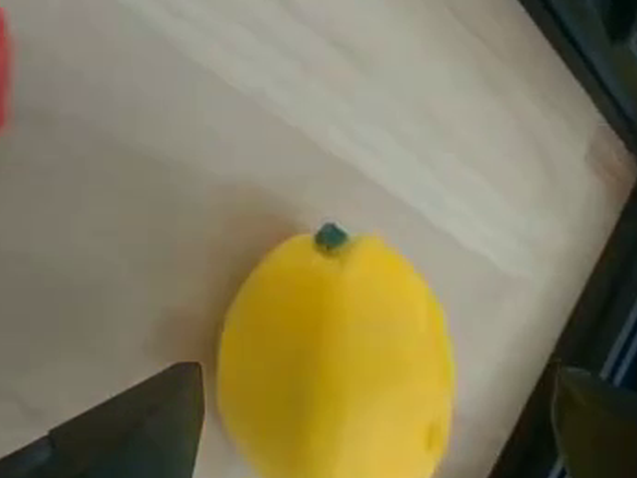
A gripper closing on the yellow lemon needs an opening of about 2.0 inches.
